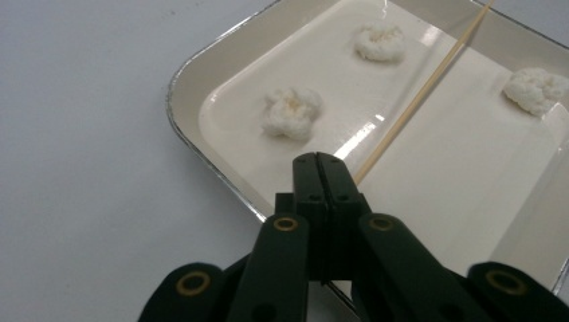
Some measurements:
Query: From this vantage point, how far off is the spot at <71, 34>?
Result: 15.4 cm
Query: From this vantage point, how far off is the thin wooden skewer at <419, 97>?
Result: 13.8 cm
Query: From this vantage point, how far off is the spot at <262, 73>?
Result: 14.2 cm
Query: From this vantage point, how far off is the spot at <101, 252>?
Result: 10.6 cm
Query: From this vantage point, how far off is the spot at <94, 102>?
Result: 13.5 cm
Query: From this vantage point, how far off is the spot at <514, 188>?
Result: 11.9 cm
